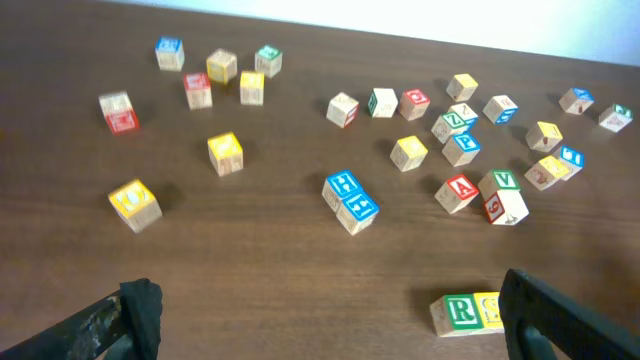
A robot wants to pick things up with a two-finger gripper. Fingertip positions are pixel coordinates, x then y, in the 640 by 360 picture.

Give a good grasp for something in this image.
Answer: [[482, 213], [524, 223]]

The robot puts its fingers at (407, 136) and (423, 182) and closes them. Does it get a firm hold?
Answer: Yes

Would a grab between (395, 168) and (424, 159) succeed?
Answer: Yes

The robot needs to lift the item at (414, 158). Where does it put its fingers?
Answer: [[391, 137], [422, 181]]

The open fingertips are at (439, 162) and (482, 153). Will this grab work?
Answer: Yes

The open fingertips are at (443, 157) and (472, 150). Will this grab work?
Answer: Yes

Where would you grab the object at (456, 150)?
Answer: [[435, 150], [478, 156]]

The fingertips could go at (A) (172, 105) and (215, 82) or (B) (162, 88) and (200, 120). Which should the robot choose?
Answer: A

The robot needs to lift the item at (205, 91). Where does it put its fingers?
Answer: [[178, 98], [218, 93]]

